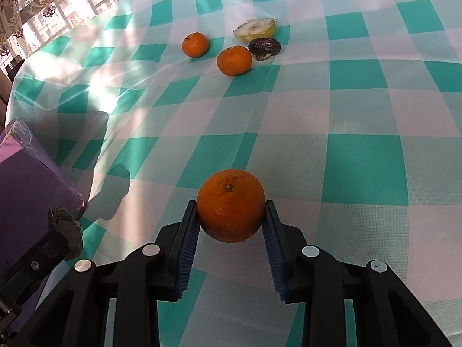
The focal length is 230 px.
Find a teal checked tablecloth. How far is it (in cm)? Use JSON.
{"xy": [359, 158], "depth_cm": 13.7}
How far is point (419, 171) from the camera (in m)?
0.110
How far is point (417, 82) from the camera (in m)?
0.155
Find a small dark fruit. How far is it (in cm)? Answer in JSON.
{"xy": [264, 48], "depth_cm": 25.5}
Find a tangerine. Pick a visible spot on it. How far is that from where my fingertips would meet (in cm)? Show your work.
Where the fingertips would meet: at (232, 214), depth ≈ 12.9 cm
Tangerine: at (231, 206), depth ≈ 10.3 cm
Forward = object depth - fingertip depth = 10.3 - 12.9 = -2.6 cm
Right of the fingertips ≈ -0.1 cm
Down from the fingertips ≈ -1.1 cm
Distance = √(forward² + right² + down²) = √((-2.6)² + (-0.1)² + (-1.1)²) = 2.8 cm
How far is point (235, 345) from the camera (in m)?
0.089
